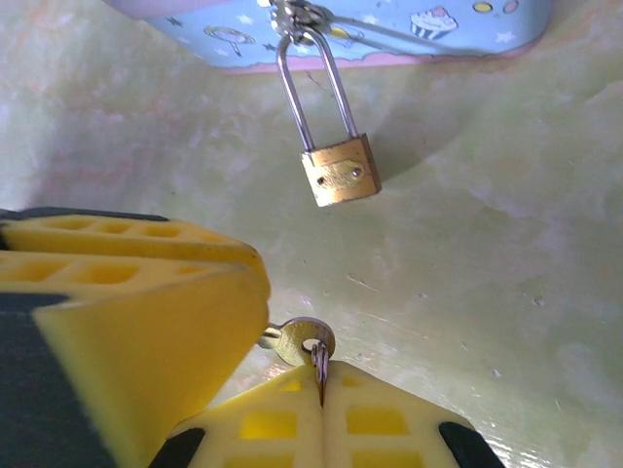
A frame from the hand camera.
Q1. the depth at the surface at (37, 31)? No need to be exact.
A1. 33 centimetres.

Q2. Depth of the brass padlock at (341, 171) from the viewer? No need to be exact.
A2. 16 centimetres.

Q3. What's the distance between the key at (300, 341) and the cartoon tin at (409, 29)? No need to be exact.
A3. 12 centimetres.

